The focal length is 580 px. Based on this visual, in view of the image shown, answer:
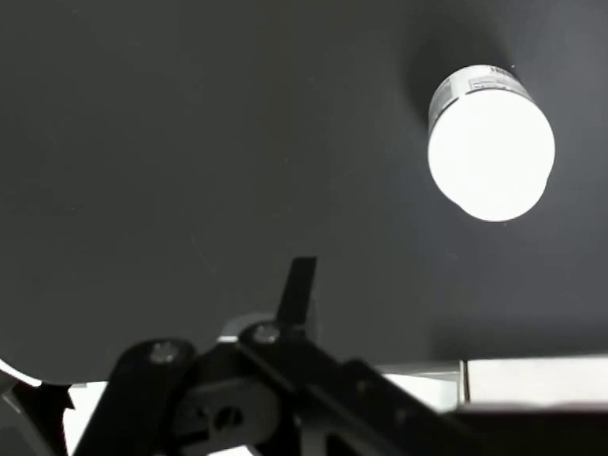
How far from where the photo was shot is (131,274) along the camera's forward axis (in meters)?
0.411

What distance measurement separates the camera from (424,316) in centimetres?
38.3

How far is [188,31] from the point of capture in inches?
12.91

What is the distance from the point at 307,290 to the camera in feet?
0.440

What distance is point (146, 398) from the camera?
0.098 metres

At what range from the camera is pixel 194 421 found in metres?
0.112

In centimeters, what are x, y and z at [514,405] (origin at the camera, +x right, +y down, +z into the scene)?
(13.5, 11.4, 36.0)

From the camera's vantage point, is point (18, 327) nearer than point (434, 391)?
No

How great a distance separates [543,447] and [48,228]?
382mm

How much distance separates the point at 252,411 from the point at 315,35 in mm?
244

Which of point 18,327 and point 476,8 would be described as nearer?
point 476,8

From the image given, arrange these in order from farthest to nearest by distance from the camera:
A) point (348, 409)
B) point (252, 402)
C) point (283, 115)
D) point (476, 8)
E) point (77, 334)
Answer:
point (77, 334), point (283, 115), point (476, 8), point (252, 402), point (348, 409)

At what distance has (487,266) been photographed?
1.172 ft

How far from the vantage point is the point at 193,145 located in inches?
14.10

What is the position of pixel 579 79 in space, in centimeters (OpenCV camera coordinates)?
(14.9, -8.1, 29.7)

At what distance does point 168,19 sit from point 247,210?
120 millimetres

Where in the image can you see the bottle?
(492,150)

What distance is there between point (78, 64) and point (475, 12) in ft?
0.746
